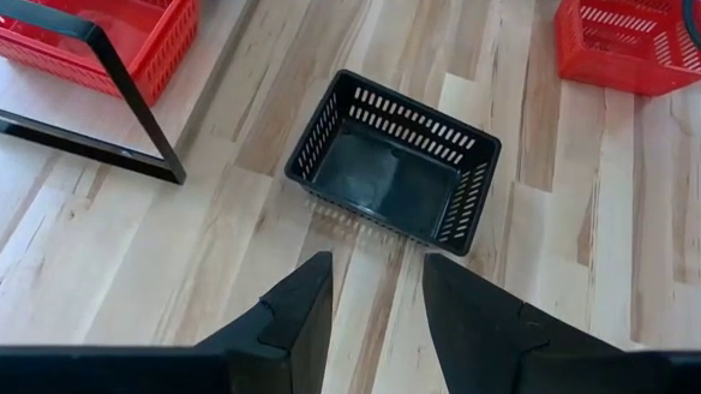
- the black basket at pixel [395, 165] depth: 38.1 cm.
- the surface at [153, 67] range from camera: 28.0 cm.
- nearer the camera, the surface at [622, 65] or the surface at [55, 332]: The surface at [55, 332].
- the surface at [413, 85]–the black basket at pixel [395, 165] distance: 9.8 cm.
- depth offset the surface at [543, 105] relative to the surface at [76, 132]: 13.3 cm.
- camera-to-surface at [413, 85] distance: 41.8 cm.
